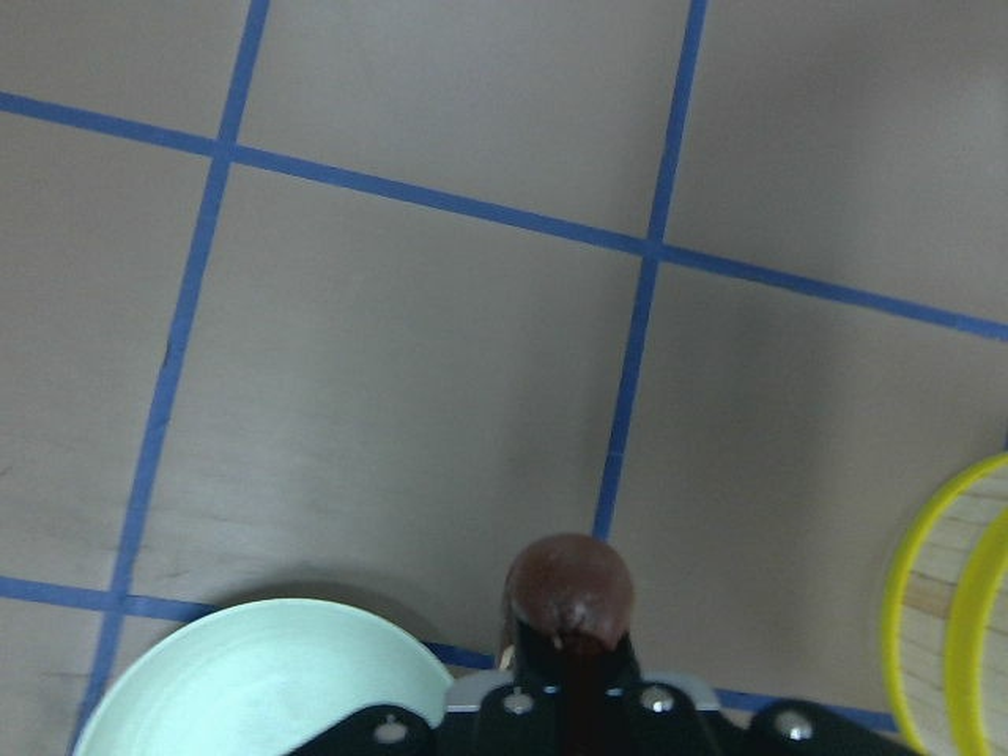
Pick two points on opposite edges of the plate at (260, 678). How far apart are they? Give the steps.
Real size ≈ 15.7 cm
Edge pixels: (118, 677), (451, 677)
Apparent size = 451 - 118 = 333 px
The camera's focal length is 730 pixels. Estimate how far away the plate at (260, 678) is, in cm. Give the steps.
Distance = focal length · real size / apparent size = 730 · 15.7 / 333 = 34.4 cm
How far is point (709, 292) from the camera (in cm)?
42.0
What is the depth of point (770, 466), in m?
0.420
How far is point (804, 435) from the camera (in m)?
0.423
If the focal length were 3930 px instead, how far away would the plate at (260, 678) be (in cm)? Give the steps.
Distance = focal length · real size / apparent size = 3930 · 15.7 / 333 = 185.3 cm
